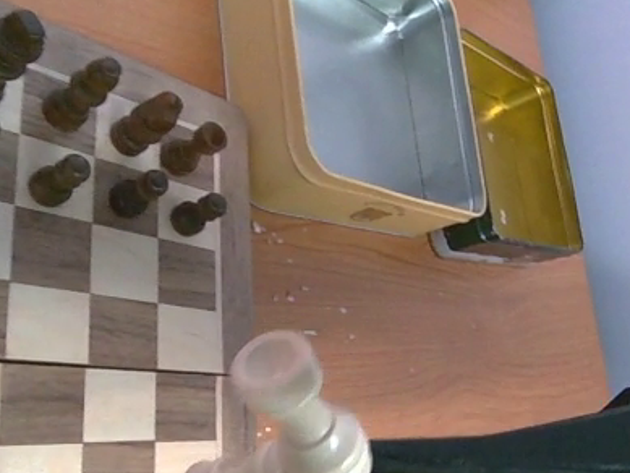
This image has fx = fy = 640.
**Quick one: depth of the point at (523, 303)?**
Roughly 58.0cm

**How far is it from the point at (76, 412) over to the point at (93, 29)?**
Roughly 18.7cm

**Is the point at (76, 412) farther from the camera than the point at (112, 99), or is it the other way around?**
The point at (112, 99)

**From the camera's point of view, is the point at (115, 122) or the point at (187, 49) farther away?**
The point at (187, 49)

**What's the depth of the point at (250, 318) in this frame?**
Roughly 30.8cm

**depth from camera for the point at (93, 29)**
Roughly 32.0cm

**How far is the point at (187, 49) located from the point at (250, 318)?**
Roughly 15.6cm

